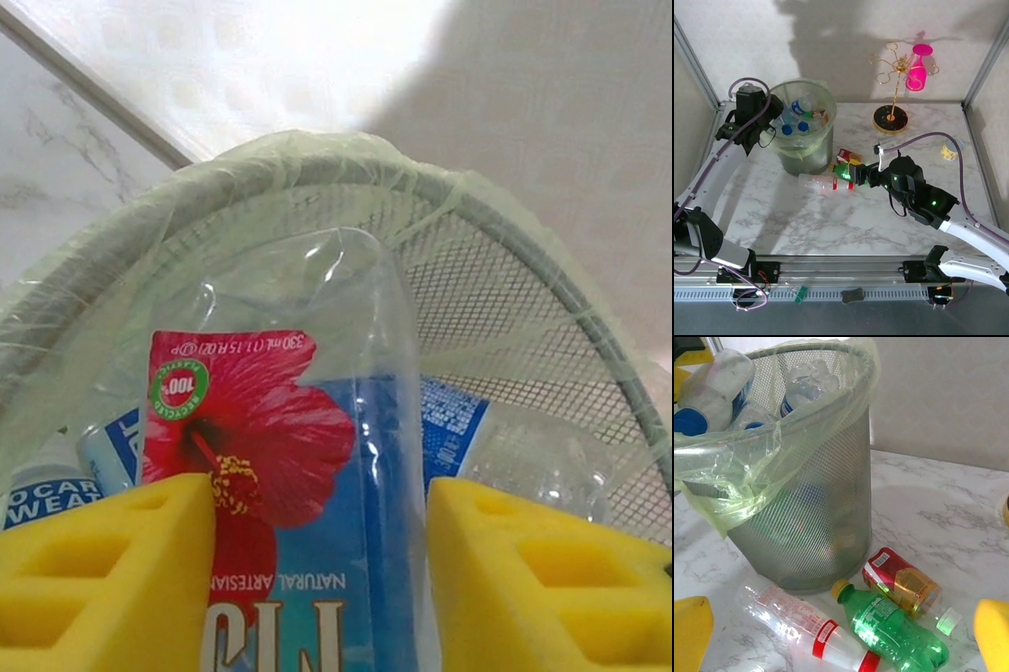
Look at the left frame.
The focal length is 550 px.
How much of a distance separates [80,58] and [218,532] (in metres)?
0.45

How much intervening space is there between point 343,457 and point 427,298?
120mm

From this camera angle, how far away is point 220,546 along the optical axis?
98 mm

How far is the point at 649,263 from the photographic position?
1.393 ft

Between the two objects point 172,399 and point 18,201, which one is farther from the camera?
point 18,201

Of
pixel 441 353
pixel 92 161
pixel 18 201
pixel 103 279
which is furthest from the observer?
pixel 92 161

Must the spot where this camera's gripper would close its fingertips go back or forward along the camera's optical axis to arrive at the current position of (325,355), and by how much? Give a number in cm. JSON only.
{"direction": "forward", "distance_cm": 2.0}

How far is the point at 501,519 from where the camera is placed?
0.07 meters

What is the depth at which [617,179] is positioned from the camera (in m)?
0.38

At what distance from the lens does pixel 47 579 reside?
6.0cm

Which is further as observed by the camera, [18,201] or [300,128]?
[300,128]

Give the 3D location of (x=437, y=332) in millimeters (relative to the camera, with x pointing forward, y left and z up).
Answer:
(225, -41, 1)

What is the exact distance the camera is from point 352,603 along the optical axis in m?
0.10

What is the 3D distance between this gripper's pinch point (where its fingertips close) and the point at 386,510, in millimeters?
16

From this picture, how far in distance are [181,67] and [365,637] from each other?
417mm

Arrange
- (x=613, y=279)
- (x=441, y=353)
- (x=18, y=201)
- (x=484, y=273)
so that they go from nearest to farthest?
(x=484, y=273) < (x=441, y=353) < (x=18, y=201) < (x=613, y=279)

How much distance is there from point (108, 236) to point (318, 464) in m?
0.06

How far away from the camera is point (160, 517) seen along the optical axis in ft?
0.24

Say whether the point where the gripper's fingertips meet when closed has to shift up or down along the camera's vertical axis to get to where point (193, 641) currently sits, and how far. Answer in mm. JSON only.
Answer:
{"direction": "down", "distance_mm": 18}

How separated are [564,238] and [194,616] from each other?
41.5 cm

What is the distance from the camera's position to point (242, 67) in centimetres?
39.0

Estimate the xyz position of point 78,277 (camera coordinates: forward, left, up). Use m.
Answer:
(0.089, 0.043, 0.010)

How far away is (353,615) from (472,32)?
0.34m

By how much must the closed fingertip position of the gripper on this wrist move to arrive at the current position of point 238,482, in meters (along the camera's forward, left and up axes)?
(0.006, 0.016, 0.002)

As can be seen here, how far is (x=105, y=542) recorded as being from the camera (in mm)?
70

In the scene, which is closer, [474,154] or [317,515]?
[317,515]

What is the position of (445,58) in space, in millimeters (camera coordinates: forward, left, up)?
(344, -69, 175)
